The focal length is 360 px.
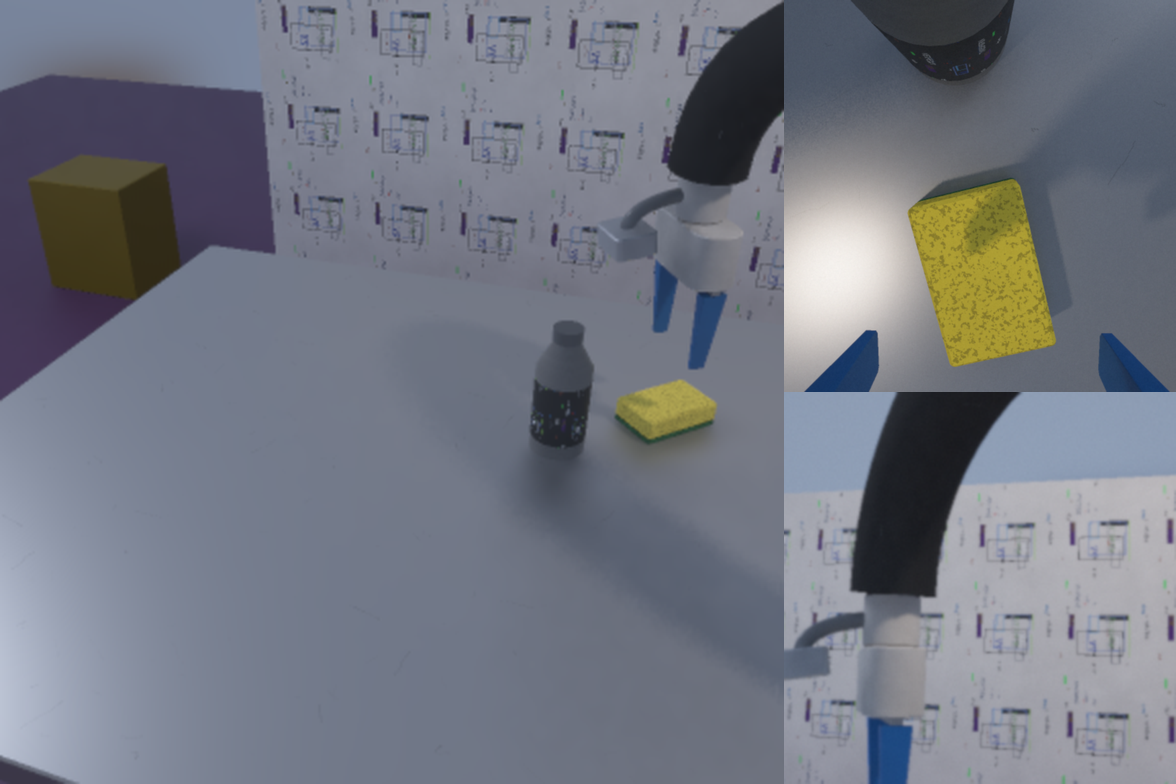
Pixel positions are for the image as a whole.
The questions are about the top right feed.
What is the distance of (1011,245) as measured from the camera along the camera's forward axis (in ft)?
0.582

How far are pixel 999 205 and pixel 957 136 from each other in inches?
1.93

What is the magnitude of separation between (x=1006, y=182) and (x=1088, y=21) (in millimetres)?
95

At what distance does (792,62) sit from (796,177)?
62mm

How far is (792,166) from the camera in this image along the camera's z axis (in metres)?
0.202

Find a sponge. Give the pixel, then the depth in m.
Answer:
[982,272], 0.180 m

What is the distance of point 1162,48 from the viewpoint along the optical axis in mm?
189

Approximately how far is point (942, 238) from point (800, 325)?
11.3 cm

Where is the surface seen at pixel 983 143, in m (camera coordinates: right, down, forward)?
(0.002, -0.029, 0.198)

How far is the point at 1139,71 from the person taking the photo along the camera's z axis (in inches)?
7.50

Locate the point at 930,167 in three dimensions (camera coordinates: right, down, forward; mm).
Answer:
(-27, -16, 200)

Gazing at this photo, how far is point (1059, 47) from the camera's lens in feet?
0.622

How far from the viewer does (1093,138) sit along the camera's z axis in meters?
0.196

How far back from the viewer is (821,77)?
19.4cm

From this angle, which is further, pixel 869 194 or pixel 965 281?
pixel 869 194

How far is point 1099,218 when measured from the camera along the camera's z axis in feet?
0.665

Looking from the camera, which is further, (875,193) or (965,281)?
(875,193)
